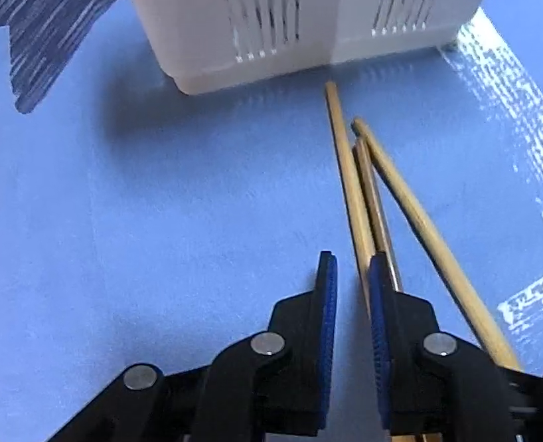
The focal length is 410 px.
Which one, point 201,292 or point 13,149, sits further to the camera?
point 13,149

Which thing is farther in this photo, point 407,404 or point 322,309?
point 322,309

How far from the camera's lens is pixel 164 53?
13.5 centimetres

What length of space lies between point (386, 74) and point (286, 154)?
2.26 inches

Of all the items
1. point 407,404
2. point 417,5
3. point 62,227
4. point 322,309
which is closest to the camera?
point 407,404

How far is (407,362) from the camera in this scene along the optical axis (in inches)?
3.07

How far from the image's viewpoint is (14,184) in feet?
0.531

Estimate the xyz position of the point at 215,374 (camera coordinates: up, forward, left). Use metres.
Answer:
(-0.031, 0.077, 0.012)

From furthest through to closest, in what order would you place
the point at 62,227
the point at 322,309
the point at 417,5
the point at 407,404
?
the point at 62,227 > the point at 417,5 > the point at 322,309 > the point at 407,404

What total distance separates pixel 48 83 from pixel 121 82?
1.78 inches

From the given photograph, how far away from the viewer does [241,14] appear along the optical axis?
12.2 centimetres

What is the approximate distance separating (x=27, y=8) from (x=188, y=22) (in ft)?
0.527

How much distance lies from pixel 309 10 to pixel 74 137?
0.114 metres

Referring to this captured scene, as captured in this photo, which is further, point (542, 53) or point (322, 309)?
point (542, 53)

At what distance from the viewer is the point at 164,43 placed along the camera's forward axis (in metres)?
0.128

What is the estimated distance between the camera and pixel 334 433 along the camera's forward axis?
12.6cm

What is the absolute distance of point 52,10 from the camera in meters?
0.192

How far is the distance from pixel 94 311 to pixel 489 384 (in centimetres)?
13.4

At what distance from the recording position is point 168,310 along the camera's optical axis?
0.468 ft

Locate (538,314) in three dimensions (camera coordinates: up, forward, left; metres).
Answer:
(-0.040, 0.129, -0.099)

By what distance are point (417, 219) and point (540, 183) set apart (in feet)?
0.195

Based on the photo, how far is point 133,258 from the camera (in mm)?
149

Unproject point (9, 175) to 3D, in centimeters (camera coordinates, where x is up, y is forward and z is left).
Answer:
(1.6, 16.3, 12.5)
